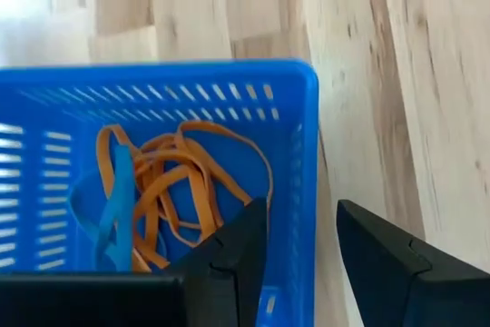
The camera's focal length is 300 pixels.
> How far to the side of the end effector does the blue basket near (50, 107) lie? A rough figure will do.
From here, 0.12 metres left.
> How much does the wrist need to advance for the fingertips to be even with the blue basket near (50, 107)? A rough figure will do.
Looks like 0.05 metres.
